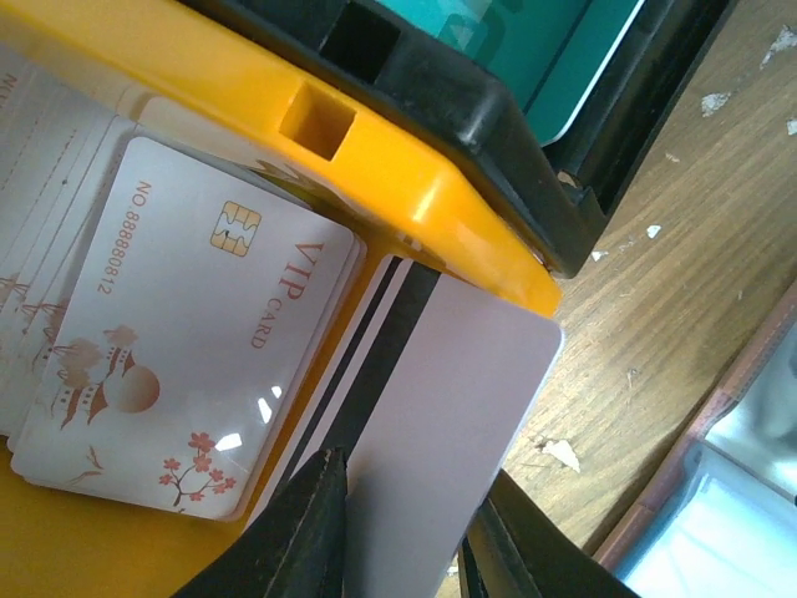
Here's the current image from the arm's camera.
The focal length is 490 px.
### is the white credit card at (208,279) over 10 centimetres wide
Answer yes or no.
No.

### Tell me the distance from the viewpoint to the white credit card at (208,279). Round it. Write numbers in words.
Eleven centimetres.

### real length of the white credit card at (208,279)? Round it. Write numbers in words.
Eight centimetres.

